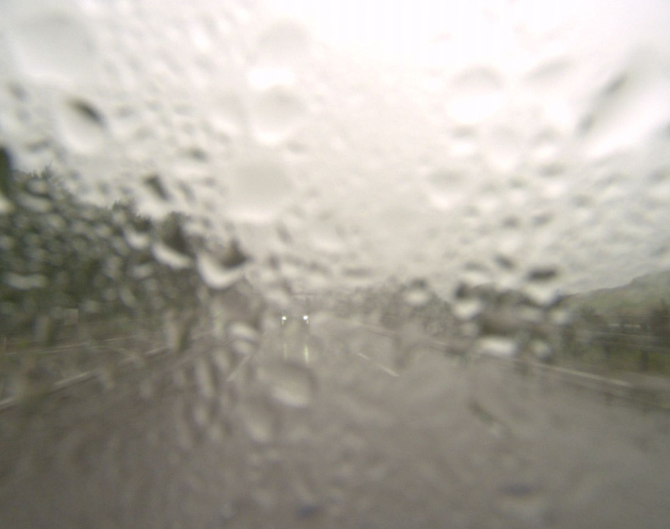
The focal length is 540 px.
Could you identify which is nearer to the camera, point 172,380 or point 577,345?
point 172,380

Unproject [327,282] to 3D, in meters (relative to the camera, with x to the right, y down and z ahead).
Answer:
(-0.06, 0.10, 2.84)

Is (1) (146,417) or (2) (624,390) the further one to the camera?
(2) (624,390)

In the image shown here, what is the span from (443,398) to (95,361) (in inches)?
484

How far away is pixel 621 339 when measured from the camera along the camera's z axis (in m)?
14.9

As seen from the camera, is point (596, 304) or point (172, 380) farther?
point (596, 304)

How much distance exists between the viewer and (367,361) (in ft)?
50.7

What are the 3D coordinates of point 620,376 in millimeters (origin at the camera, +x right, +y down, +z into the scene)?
(6001, 2461, 12027)

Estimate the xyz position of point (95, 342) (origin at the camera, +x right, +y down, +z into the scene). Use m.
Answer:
(-12.85, 4.16, 27.20)

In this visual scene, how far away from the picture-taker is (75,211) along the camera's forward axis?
194 ft

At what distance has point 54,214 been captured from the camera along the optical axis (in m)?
48.3

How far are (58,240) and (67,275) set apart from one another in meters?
3.53

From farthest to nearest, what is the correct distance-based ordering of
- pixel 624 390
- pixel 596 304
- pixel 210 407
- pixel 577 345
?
1. pixel 596 304
2. pixel 577 345
3. pixel 624 390
4. pixel 210 407

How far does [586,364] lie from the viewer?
46.0 feet

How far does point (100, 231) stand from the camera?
57.9 metres

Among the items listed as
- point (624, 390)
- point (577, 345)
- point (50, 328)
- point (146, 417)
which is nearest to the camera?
point (146, 417)

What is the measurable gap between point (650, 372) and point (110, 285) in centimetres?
5147

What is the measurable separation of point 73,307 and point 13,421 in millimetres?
41524

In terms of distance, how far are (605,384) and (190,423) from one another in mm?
7782

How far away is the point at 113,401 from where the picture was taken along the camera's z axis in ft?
31.0

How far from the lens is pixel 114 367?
49.3 ft

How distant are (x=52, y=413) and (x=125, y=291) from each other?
53934 mm

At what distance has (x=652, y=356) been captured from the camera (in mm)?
11119
